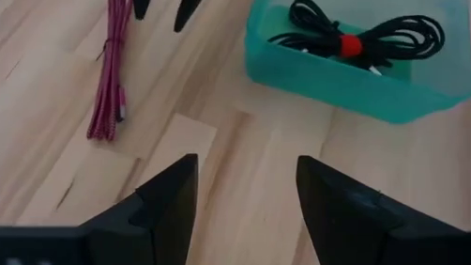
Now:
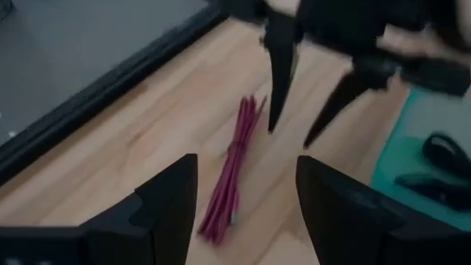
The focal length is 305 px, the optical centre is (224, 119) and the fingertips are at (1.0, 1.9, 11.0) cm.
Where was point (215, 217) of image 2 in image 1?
[102, 118]
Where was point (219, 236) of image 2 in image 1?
[111, 133]
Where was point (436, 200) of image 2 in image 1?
[301, 53]
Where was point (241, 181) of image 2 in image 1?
[124, 76]
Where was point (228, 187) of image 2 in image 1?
[110, 85]
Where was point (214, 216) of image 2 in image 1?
[100, 117]
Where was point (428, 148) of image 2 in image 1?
[293, 13]
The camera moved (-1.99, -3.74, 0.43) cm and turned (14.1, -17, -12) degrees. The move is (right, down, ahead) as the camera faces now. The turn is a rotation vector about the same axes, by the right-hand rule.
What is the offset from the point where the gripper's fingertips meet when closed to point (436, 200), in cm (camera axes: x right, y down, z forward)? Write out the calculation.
In image 1: (301, 53)
Lens distortion: small
Corrected for the turn = (301, 53) rotated by (-14.1, 17, 12) degrees = (412, 155)
Shift in y = 155 − 200 = -45 px
Pixels from centre = 155 − 119 = 36 px
Depth = (focal length × move down − pixels from centre × move ahead) / shift = (305 × (-3.74) − 36 × 0.43) / (-45) = (-1140.7 − 15.48) / (-45) = -1156.18 / (-45) = 25.7 cm
Right of the camera ≈ 18.1 cm
Down from the camera ≈ 6.9 cm
Offset = (right, down, depth) − fingertips = (18.1, 6.9, 25.7) − (1.0, 1.9, 11.0) = (17.1, 5.0, 14.7) cm
Is that point where the fingertips would close? no
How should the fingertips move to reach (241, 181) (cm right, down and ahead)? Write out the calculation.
In image 1: (124, 76)
Lens distortion: small
Corrected for the turn = (124, 76) rotated by (-14.1, 17, 12) degrees = (221, 142)
Shift in y = 142 − 181 = -39 px
Pixels from centre = 142 − 119 = 23 px
Depth = (focal length × move down − pixels from centre × move ahead) / shift = (305 × (-3.74) − 23 × 0.43) / (-39) = (-1140.7 − 9.89) / (-39) = -1150.59 / (-39) = 29.5 cm
Right of the camera = (x − centre x) × depth / focal length = (241 − 224) × 29.5 / 305 = 1.6 cm
Down from the camera = (y − centre y) × depth / focal length = (181 − 119) × 29.5 / 305 = 6.0 cm
Offset = (right, down, depth) − fingertips = (1.6, 6.0, 29.5) − (1.0, 1.9, 11.0) = (0.6, 4.1, 18.5) cm
Is that point where the fingertips would close? no
